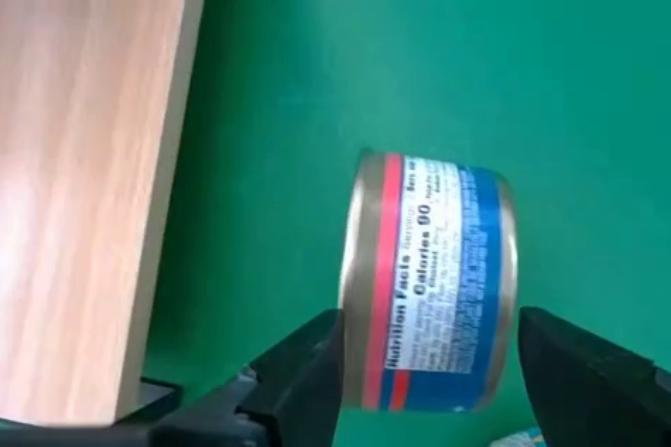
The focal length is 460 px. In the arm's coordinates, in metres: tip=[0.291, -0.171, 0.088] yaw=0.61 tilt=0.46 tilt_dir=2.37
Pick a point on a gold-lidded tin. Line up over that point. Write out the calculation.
Gold-lidded tin: pixel (428, 285)
Spot straight below the gripper: (426, 331)
Error right in the image ≈ 0.001 m
Error up in the image ≈ 0.012 m
Image right, in the arm's axes = (cos(yaw), sin(yaw)) = (cos(0.61), sin(0.61)) = (0.820, 0.573)
Image up, in the arm's axes = (-sin(yaw), cos(yaw)) = (-0.573, 0.820)
Move = error right × image right + error up × image up = 0.001 × (0.820, 0.573) + 0.012 × (-0.573, 0.820) = (-0.006, 0.010) m
Target = tip + move = (0.291, -0.171) + (-0.006, 0.010) = (0.285, -0.161) m
Length of the move = √((-0.006)² + 0.010²) = 0.012 m
Lined up before the move (within 0.02 m)? 0.012 < 0.02, so yes
